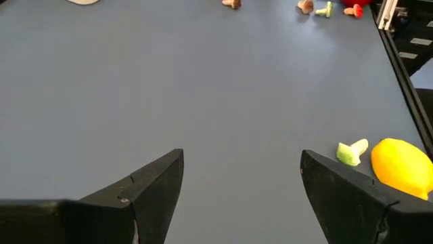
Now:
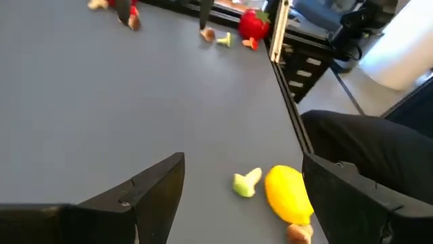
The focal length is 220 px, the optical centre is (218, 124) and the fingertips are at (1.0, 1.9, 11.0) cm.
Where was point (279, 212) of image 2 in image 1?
[390, 183]
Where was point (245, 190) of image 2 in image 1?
[349, 159]
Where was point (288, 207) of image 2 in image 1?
[402, 179]
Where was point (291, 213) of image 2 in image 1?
[405, 185]
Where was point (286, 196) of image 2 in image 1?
[399, 168]
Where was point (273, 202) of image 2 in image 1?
[382, 173]
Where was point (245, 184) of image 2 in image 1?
[349, 153]
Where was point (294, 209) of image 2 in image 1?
[410, 182]
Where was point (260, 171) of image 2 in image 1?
[367, 143]
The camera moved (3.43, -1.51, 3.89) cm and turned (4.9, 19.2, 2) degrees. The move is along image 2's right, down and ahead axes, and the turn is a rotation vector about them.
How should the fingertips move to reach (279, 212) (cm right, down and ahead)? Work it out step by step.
In image 1: (390, 183)
Lens distortion: small
Corrected for the turn = (390, 183) rotated by (-4.9, -19.2, -2) degrees = (297, 188)
Disparity in y = 188 − 212 = -24 px
Pixels from centre = 188 − 124 = 64 px
Depth = (focal length × move down − pixels from centre × move ahead) / disparity = (220 × (-1.51) − 64 × 3.89) / (-24) = (-332.2 − 248.96) / (-24) = -581.16 / (-24) = 24.2 cm
Right of the camera = (x − centre x) × depth / focal length = (279 − 218) × 24.2 / 220 = 6.7 cm
Down from the camera = (y − centre y) × depth / focal length = (212 − 124) × 24.2 / 220 = 9.7 cm
Offset = (right, down, depth) − fingertips = (6.7, 9.7, 24.2) − (1.0, 1.9, 11.0) = (5.7, 7.8, 13.2) cm
Between the fingers? no
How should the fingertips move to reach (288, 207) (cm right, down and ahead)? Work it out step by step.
In image 1: (402, 179)
Lens distortion: small
Corrected for the turn = (402, 179) rotated by (-4.9, -19.2, -2) degrees = (305, 183)
Disparity in y = 183 − 207 = -24 px
Pixels from centre = 183 − 124 = 59 px
Depth = (focal length × move down − pixels from centre × move ahead) / disparity = (220 × (-1.51) − 59 × 3.89) / (-24) = (-332.2 − 229.51) / (-24) = -561.71 / (-24) = 23.4 cm
Right of the camera = (x − centre x) × depth / focal length = (288 − 218) × 23.4 / 220 = 7.4 cm
Down from the camera = (y − centre y) × depth / focal length = (207 − 124) × 23.4 / 220 = 8.8 cm
Offset = (right, down, depth) − fingertips = (7.4, 8.8, 23.4) − (1.0, 1.9, 11.0) = (6.4, 6.9, 12.4) cm
Between the fingers? no
